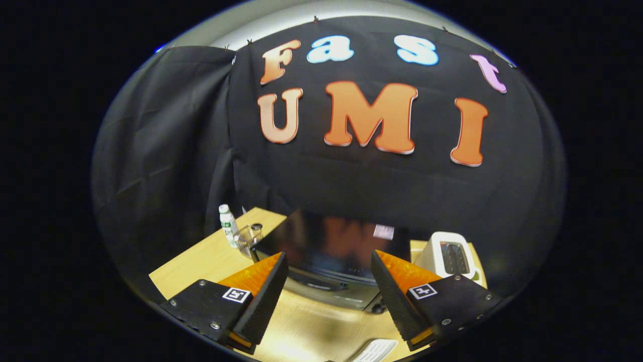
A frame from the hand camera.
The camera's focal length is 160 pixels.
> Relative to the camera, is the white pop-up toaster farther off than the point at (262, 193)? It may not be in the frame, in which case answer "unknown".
No.
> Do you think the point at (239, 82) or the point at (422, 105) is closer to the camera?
The point at (422, 105).
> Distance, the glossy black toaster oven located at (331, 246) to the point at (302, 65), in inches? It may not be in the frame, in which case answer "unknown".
32.9 inches.
